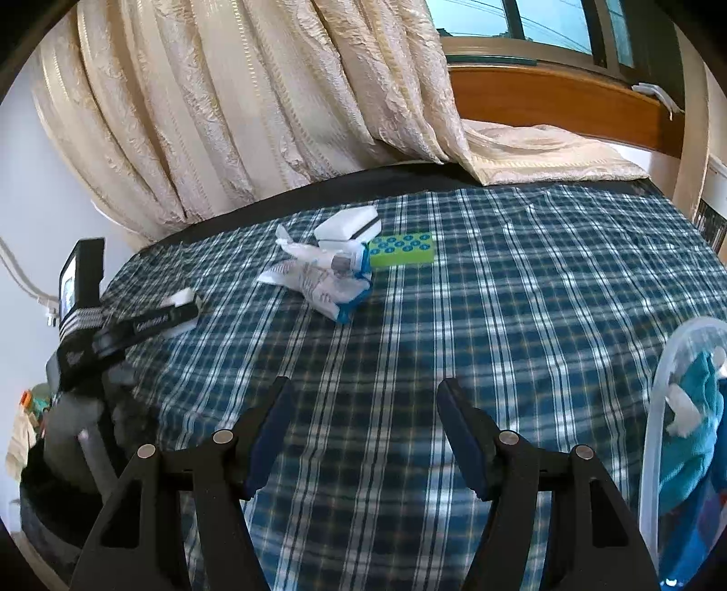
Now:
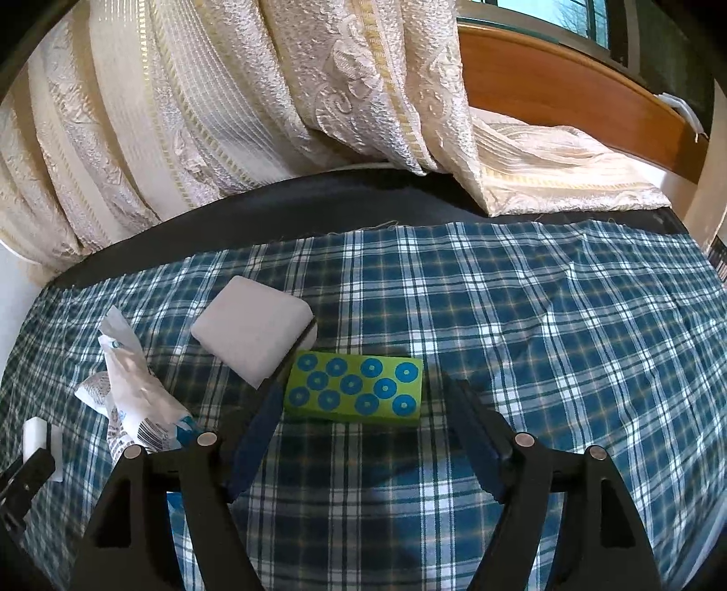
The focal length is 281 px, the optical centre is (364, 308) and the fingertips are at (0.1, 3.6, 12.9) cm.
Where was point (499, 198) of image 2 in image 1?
[489, 175]
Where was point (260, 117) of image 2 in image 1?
[344, 131]
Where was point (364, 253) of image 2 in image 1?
[407, 205]
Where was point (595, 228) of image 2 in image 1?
[559, 189]
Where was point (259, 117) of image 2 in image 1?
[344, 131]
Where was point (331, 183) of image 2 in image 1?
[387, 172]
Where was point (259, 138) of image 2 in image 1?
[342, 143]
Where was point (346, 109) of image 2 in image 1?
[394, 128]
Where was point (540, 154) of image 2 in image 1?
[512, 145]
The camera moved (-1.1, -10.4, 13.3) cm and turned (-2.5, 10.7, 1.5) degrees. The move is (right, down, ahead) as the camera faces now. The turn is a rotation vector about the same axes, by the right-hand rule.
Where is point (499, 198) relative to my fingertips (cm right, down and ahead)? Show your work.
In image 1: (489, 175)
Lens distortion: too large to triangulate
Depth: about 19.4 cm
Right of the camera: about 10.9 cm
Down from the camera: about -8.8 cm
From the fingertips = (right, down, depth) - fingertips = (10.9, -8.8, 19.4) - (0.1, 3.6, 12.9) = (10.8, -12.4, 6.5) cm
Between the fingers? no
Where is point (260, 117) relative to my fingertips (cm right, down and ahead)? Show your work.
In image 1: (344, 131)
Lens distortion: too large to triangulate
Depth: about 16.7 cm
Right of the camera: about -8.0 cm
Down from the camera: about -14.6 cm
From the fingertips = (right, down, depth) - fingertips = (-8.0, -14.6, 16.7) - (0.1, 3.6, 12.9) = (-8.1, -18.2, 3.8) cm
Between the fingers? no
